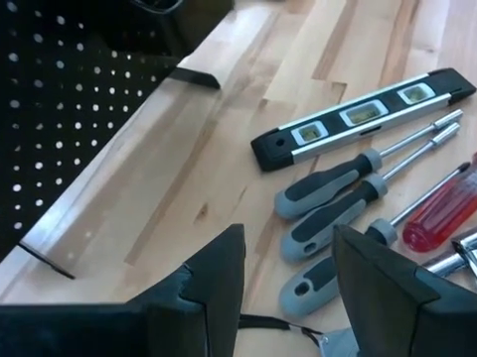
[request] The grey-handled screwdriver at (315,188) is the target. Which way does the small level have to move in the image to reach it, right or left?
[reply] Left.
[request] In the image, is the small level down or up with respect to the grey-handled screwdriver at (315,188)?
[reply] Up.
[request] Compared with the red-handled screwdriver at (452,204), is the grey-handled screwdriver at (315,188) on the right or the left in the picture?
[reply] Left.
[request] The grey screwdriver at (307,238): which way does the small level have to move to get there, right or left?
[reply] Left.
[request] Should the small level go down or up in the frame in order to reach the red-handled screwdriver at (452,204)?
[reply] Down.
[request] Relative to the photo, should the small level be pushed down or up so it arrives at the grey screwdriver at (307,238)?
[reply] Down.
